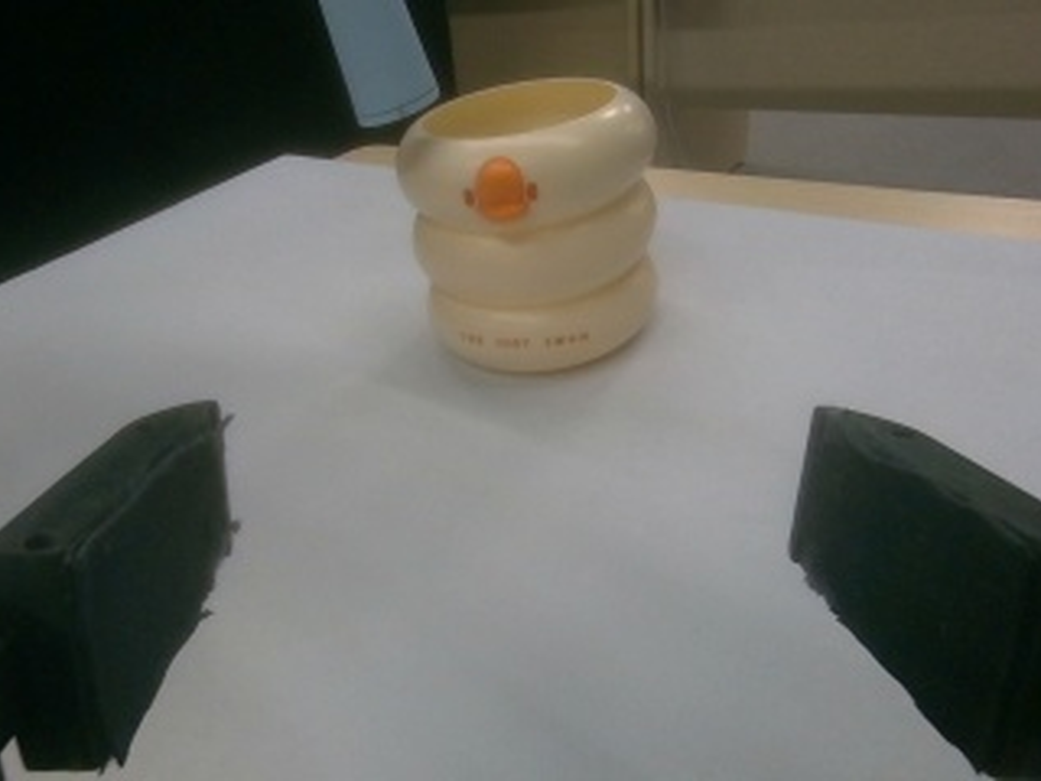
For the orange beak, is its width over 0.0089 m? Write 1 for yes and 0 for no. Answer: 1
